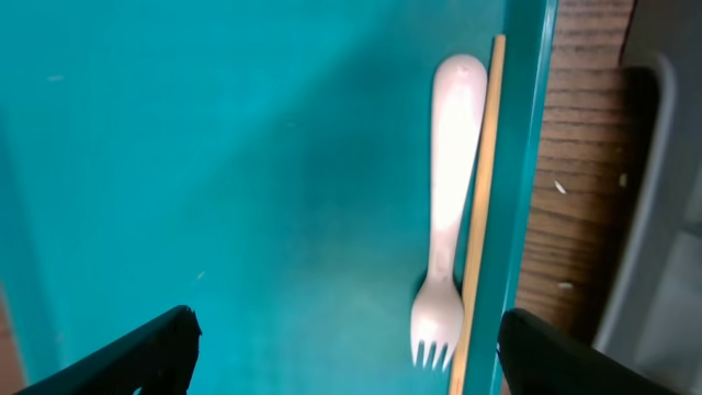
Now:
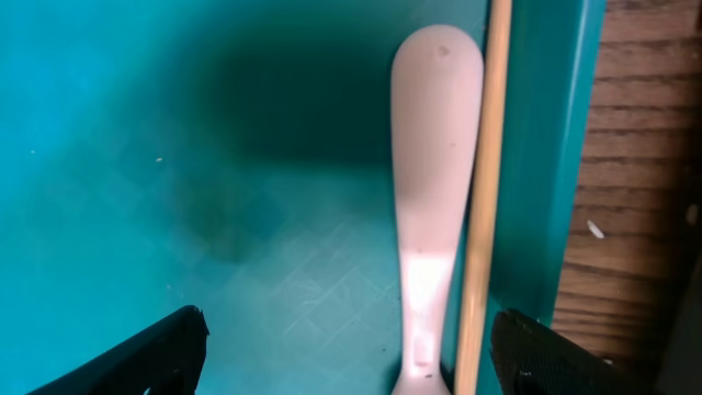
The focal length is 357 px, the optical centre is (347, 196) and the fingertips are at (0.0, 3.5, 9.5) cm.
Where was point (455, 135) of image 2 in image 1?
[469, 120]
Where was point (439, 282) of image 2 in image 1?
[455, 212]
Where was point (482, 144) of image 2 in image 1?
[485, 126]
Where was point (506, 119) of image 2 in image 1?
[501, 111]
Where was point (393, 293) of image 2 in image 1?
[424, 222]
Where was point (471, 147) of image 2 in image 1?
[478, 128]
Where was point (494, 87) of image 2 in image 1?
[493, 91]
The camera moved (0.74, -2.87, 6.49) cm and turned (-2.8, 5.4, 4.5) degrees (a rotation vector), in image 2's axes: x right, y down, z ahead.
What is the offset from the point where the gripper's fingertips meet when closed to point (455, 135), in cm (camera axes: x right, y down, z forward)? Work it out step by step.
In image 1: (469, 120)
Lens distortion: small
Corrected for the turn = (469, 120) rotated by (2.8, -5.4, -4.5) degrees = (427, 96)
Shift in y = 96 - 135 = -39 px
Pixels from centre = 96 - 196 = -100 px
Depth = (focal length * move down - pixels from centre * move ahead) / shift = (357 * (-2.87) - (-100) * 6.49) / (-39) = (-1024.59 - (-649)) / (-39) = -375.59 / (-39) = 9.6 cm
Right of the camera = (x - centre x) * depth / focal length = (455 - 347) * 9.6 / 357 = 2.9 cm
Down from the camera = (y - centre y) * depth / focal length = (135 - 196) * 9.6 / 357 = -1.6 cm
Offset = (right, down, depth) - fingertips = (2.9, -1.6, 9.6) - (0.0, 3.5, 9.5) = (2.9, -5.1, 0.1) cm
Would the fingertips close on that exact spot? no
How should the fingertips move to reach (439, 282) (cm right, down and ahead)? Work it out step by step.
In image 1: (455, 212)
Lens distortion: small
Corrected for the turn = (455, 212) rotated by (2.8, -5.4, -4.5) degrees = (419, 187)
Shift in y = 187 - 282 = -95 px
Pixels from centre = 187 - 196 = -9 px
Depth = (focal length * move down - pixels from centre * move ahead) / shift = (357 * (-2.87) - (-9) * 6.49) / (-95) = (-1024.59 - (-58.41)) / (-95) = -966.18 / (-95) = 10.2 cm
Right of the camera = (x - centre x) * depth / focal length = (439 - 347) * 10.2 / 357 = 2.6 cm
Down from the camera = (y - centre y) * depth / focal length = (282 - 196) * 10.2 / 357 = 2.5 cm
Offset = (right, down, depth) - fingertips = (2.6, 2.5, 10.2) - (0.0, 3.5, 9.5) = (2.6, -1.0, 0.7) cm
Would the fingertips close on that exact spot? maybe
